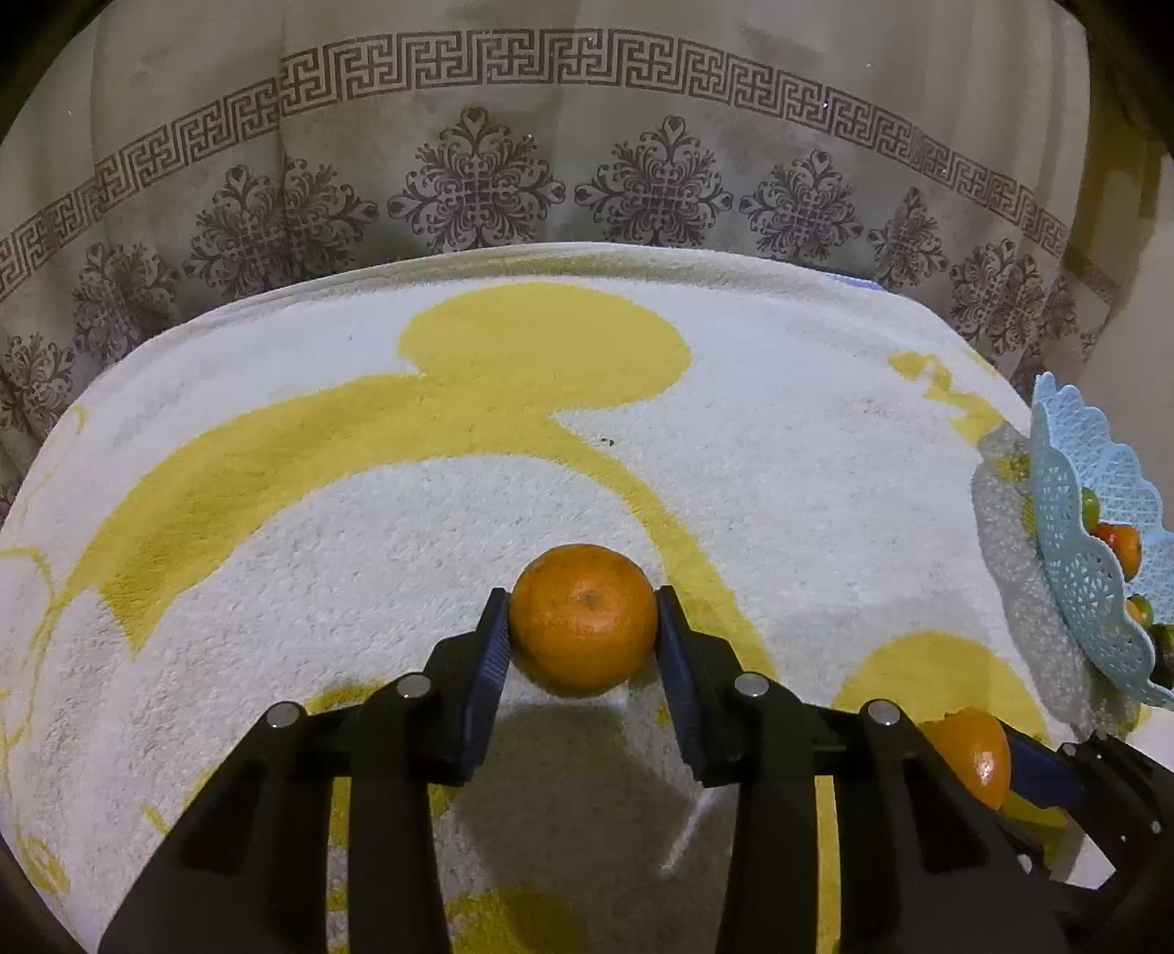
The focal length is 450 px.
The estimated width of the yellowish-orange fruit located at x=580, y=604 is 4 centimetres.
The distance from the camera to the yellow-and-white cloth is 15 centimetres.
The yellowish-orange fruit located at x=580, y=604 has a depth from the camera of 10 centimetres.
